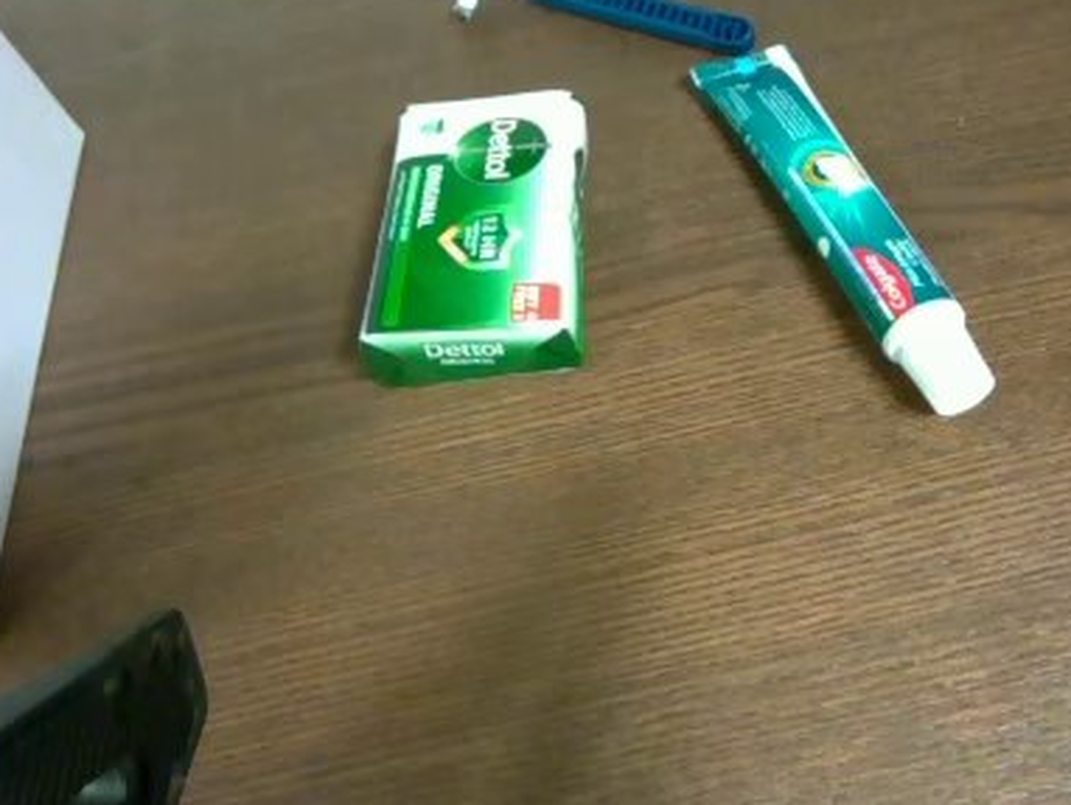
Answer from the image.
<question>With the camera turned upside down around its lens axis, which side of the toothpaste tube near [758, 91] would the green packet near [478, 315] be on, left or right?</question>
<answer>right</answer>
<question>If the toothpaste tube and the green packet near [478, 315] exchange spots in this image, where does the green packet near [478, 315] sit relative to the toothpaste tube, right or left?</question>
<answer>right</answer>
